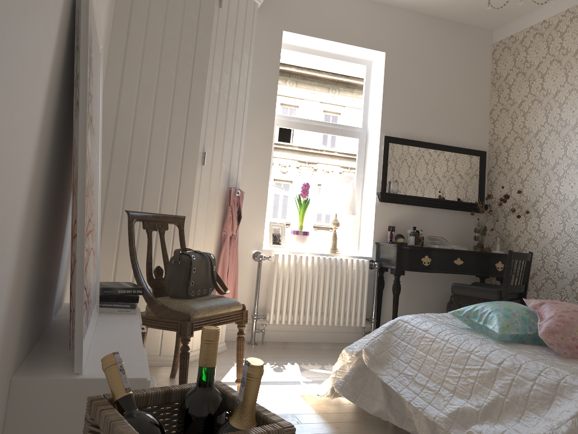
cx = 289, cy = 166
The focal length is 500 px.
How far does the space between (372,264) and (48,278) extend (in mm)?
2834

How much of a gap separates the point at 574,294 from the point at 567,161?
98cm

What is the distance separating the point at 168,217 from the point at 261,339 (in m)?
1.50

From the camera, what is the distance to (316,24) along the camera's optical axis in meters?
4.20

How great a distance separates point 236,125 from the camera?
3.52 metres

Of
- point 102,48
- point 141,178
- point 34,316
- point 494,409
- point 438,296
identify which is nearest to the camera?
point 34,316

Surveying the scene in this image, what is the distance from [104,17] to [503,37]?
3.65 metres

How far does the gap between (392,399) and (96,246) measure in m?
1.45

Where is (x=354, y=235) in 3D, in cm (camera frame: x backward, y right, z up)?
(-440, 58, -61)

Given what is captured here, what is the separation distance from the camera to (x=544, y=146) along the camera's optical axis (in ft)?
13.1

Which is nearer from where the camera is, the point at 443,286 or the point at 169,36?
the point at 169,36

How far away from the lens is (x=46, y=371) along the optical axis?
1.31m

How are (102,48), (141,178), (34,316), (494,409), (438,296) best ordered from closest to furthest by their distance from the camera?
(34,316) → (494,409) → (102,48) → (141,178) → (438,296)

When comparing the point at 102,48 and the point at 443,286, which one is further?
the point at 443,286

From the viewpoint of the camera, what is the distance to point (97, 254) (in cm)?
208

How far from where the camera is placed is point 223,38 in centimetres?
336

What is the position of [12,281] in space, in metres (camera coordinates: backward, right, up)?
(-1.11, -0.62, -0.26)

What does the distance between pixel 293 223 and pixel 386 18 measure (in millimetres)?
1989

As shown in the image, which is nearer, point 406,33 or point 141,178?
point 141,178

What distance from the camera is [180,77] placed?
3.15m

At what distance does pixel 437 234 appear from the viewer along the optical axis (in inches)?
173

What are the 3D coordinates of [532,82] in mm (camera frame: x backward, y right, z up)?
(-4208, 2058, 709)

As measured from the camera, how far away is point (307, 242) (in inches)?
160
